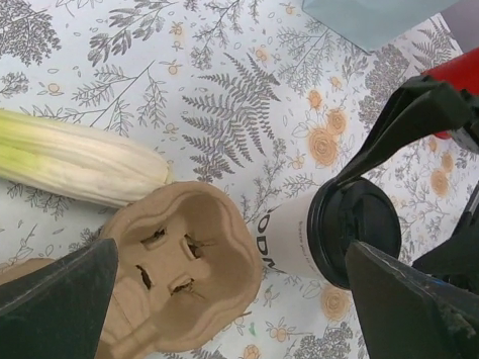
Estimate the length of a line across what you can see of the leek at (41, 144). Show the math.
Physical size ~ 4.7 cm
Edge pixels: (32, 185), (48, 120)
Size in the image = sqrt((48 - 32)**2 + (185 - 120)**2) = 67 px
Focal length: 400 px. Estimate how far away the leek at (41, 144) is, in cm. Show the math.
Distance = focal length * physical size / size in the image = 400 * 4.7 / 67 = 28.1 cm
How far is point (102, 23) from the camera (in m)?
0.340
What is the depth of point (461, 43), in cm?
68.0
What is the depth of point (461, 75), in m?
0.505
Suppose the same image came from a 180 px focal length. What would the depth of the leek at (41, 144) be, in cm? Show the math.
Distance = focal length * physical size / size in the image = 180 * 4.7 / 67 = 12.6 cm
